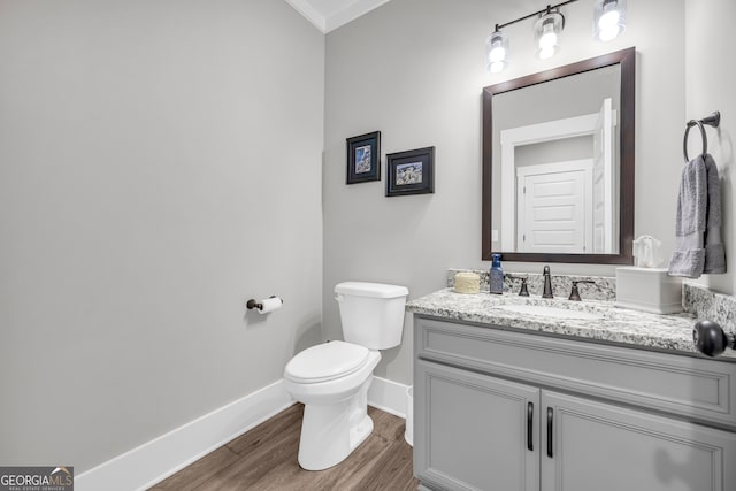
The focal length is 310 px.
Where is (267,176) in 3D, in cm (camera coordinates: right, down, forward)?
(-62, -42, 188)

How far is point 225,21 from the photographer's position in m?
1.66

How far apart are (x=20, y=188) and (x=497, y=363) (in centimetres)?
176

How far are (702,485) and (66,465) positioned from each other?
6.73ft

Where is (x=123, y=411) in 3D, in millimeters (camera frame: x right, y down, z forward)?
(-1036, 702, 1295)

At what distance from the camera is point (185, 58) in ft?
4.88

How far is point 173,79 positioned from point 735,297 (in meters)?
2.21

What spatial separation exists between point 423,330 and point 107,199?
1.39 metres

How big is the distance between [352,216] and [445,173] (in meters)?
0.70

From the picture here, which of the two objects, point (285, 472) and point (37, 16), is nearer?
point (37, 16)

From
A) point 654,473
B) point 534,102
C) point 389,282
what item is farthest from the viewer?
point 389,282

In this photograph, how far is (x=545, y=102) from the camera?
1.49 meters

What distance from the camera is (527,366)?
3.34ft

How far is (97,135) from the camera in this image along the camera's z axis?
47.7 inches

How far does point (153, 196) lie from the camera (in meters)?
1.38

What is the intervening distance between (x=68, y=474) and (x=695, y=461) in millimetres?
2036

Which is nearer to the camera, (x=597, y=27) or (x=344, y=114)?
(x=597, y=27)

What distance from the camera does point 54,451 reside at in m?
1.13

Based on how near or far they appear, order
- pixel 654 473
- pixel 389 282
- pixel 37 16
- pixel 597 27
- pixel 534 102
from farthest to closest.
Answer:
pixel 389 282 → pixel 534 102 → pixel 597 27 → pixel 37 16 → pixel 654 473

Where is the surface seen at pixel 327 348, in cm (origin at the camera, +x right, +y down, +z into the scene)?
(-22, 57, 168)

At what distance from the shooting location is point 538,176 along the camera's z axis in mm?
1497

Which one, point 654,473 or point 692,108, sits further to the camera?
point 692,108

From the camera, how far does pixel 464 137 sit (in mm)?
1705
